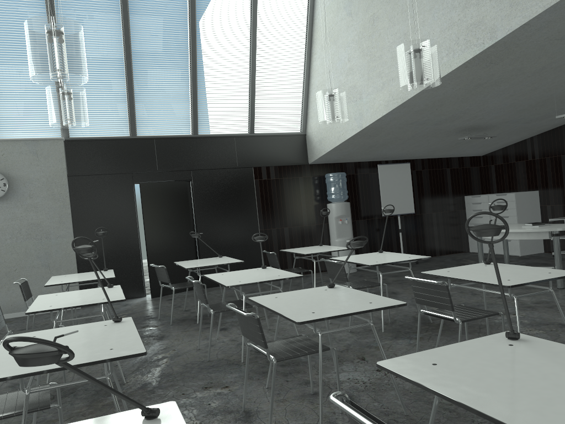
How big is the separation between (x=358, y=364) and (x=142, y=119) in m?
5.52

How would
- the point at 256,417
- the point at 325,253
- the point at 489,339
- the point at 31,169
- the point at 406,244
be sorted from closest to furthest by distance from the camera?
the point at 489,339 < the point at 256,417 < the point at 31,169 < the point at 325,253 < the point at 406,244

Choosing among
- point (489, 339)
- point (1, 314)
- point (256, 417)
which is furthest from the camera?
point (1, 314)

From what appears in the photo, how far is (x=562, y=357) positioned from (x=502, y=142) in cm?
836

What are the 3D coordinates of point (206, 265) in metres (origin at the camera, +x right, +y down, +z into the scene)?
(-0.90, 0.62, 5.74)

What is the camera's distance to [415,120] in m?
7.03

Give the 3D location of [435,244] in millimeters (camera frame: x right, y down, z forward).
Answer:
(3073, 650, 9856)

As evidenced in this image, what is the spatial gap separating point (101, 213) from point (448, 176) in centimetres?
671

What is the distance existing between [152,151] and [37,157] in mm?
1660

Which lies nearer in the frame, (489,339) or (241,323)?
(489,339)

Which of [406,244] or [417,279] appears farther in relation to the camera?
[406,244]

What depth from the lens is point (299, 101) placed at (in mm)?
8689

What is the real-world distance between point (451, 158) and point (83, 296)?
26.4 ft

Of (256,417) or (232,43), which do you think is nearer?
(256,417)

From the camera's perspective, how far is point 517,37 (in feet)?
15.4

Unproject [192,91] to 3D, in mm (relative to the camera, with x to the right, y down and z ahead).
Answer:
(-1455, -1945, 7893)

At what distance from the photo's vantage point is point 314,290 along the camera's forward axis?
3501 mm

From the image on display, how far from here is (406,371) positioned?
1757mm

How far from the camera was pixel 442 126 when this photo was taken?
7.57 metres

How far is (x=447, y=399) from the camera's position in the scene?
4.98 feet

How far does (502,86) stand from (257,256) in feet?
15.2

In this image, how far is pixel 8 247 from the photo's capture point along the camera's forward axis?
6913 mm

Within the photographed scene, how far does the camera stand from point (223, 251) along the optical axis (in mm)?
8273
